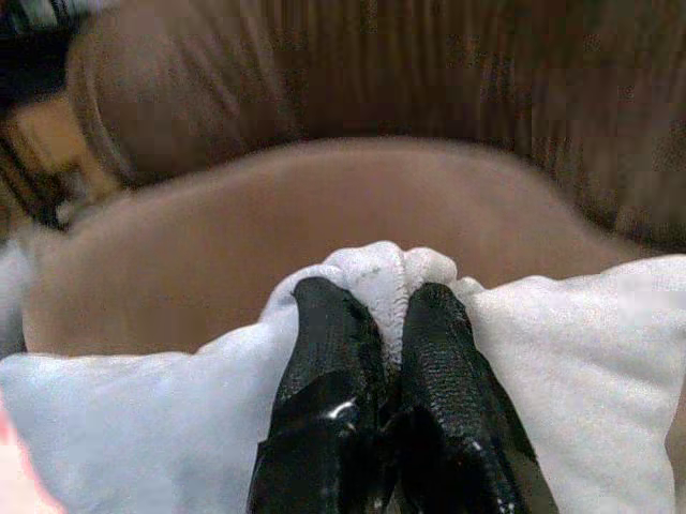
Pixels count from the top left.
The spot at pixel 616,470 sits 9.4 centimetres from the camera.
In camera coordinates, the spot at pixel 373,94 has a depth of 60.3 centimetres.
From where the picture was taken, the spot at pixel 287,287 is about 10.4 centimetres away.
